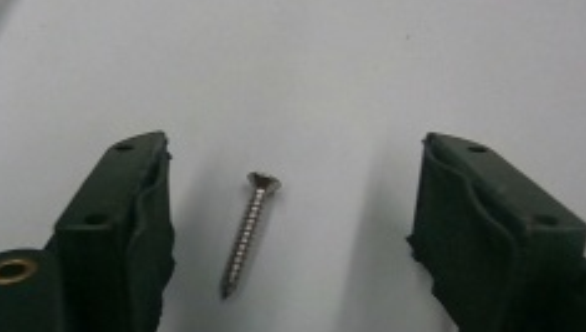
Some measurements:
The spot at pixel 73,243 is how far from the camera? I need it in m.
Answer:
0.064
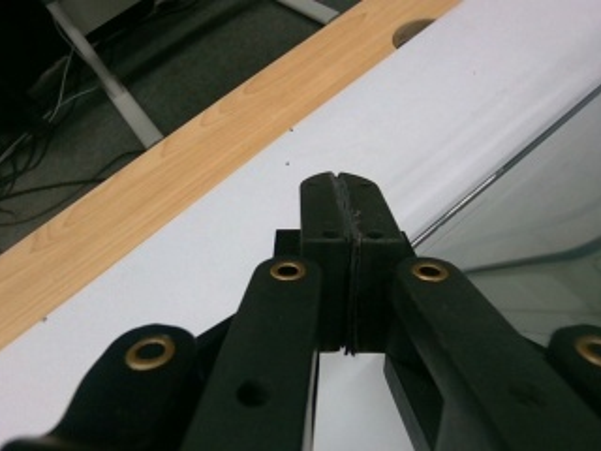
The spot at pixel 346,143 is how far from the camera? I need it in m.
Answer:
0.271
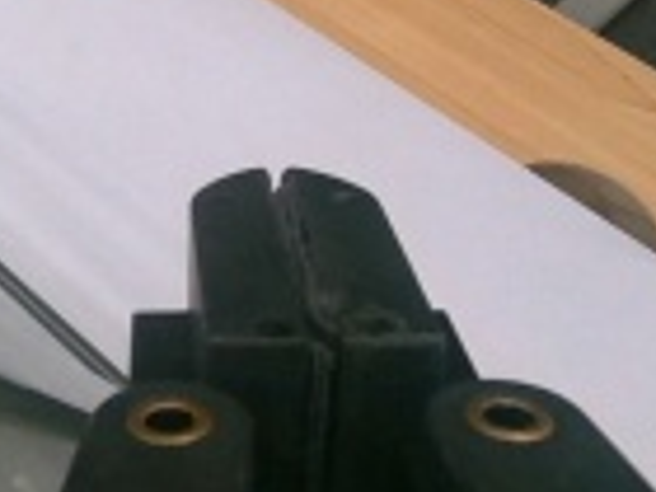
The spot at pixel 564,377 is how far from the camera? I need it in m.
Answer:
0.242
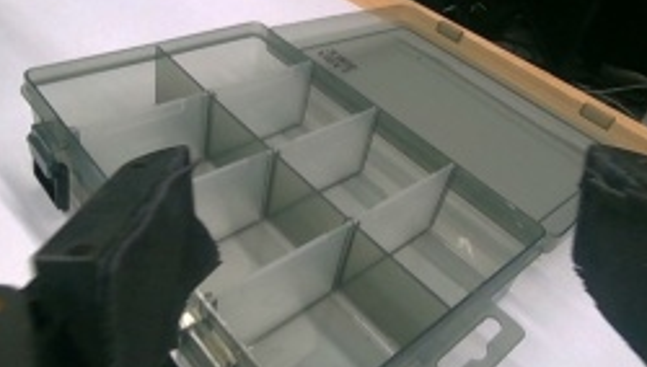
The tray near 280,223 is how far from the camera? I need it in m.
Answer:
0.251
